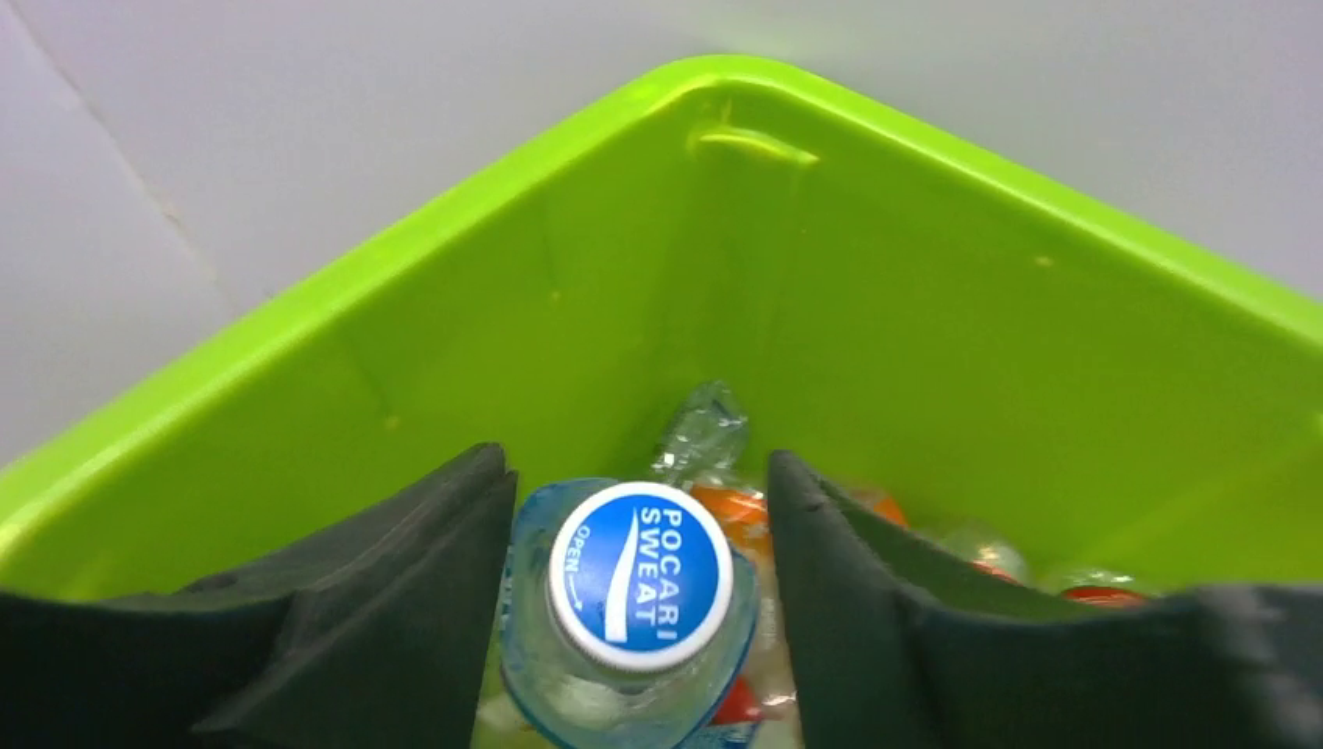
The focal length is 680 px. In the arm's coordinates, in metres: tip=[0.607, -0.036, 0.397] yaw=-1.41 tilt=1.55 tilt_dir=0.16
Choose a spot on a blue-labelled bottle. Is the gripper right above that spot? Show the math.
Blue-labelled bottle: at (631, 585)
Going straight down, the gripper lands at: (634, 462)
Gap right in the picture ≈ 0.000 m
Gap up in the picture ≈ -0.028 m
Picture right, in the arm's axes = (cos(yaw), sin(yaw)) = (cos(-1.41), sin(-1.41)) = (0.160, -0.987)
Picture up, in the arm's axes = (-sin(yaw), cos(yaw)) = (0.987, 0.160)
Move = gap right * picture right + gap up * picture up = 0.000 * (0.160, -0.987) + (-0.028) * (0.987, 0.160) = (-0.028, -0.004) m
Goal = tip + move = (0.607, -0.036) + (-0.028, -0.004) = (0.579, -0.040) m
Length of the move = sqrt((-0.028)^2 + (-0.004)^2) = 0.028 m
Lined up (within 0.02 m)? 0.028 >= 0.02, so no
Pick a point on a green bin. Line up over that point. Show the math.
Green bin: at (1008, 358)
Going straight down, the gripper lands at: (634, 462)
Gap right in the picture ≈ 0.136 m
Gap up in the picture ≈ 0.083 m
Picture right, in the arm's axes = (cos(yaw), sin(yaw)) = (cos(-1.41), sin(-1.41)) = (0.160, -0.987)
Picture up, in the arm's axes = (-sin(yaw), cos(yaw)) = (0.987, 0.160)
Move = gap right * picture right + gap up * picture up = 0.136 * (0.160, -0.987) + 0.083 * (0.987, 0.160) = (0.104, -0.121) m
Goal = tip + move = (0.607, -0.036) + (0.104, -0.121) = (0.711, -0.157) m
Length of the move = sqrt(0.104^2 + (-0.121)^2) = 0.160 m
Lined up already (within 0.02 m)? 0.160 >= 0.02, so no
